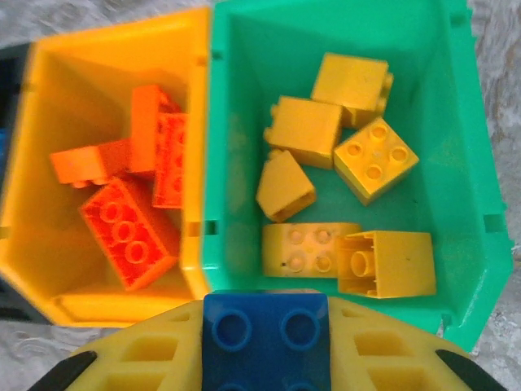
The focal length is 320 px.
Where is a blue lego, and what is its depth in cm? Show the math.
Pixel: (266, 340)
Edge pixels: (202, 341), (329, 341)
Apparent size = 329 − 202 = 127 px
True size ≈ 2.9 cm
Depth = focal length × true size / apparent size = 320 × 2.9 / 127 = 7.3 cm
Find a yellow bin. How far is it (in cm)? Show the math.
Pixel: (82, 75)
Edge pixels: (102, 326), (106, 28)
Apparent size = √((106 − 102)² + (326 − 28)²) = 298 px
True size ≈ 17.8 cm
Depth = focal length × true size / apparent size = 320 × 17.8 / 298 = 19.1 cm
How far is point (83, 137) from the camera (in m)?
0.222
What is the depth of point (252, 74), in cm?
20.2
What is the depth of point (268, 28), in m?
0.175
